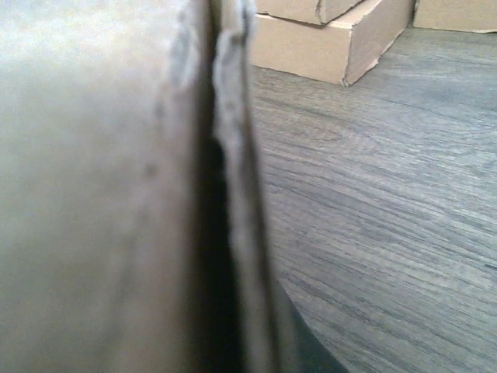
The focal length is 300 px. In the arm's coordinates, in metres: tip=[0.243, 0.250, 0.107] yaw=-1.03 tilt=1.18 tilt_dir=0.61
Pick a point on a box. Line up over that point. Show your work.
Box: pixel (335, 52)
Where the gripper would land: (280, 365)
Error right in the image ~ 0.074 m
Error up in the image ~ 0.260 m
Image right, in the arm's axes = (cos(yaw), sin(yaw)) = (cos(-1.03), sin(-1.03)) = (0.515, -0.857)
Image up, in the arm's axes = (-sin(yaw), cos(yaw)) = (0.857, 0.515)
Move = error right * image right + error up * image up = 0.074 * (0.515, -0.857) + 0.260 * (0.857, 0.515) = (0.261, 0.070) m
Target = tip + move = (0.243, 0.250) + (0.261, 0.070) = (0.504, 0.320) m
Length of the move = sqrt(0.261**2 + 0.070**2) = 0.270 m
Lined up before the move (within 0.02 m)? 0.270 >= 0.02, so no
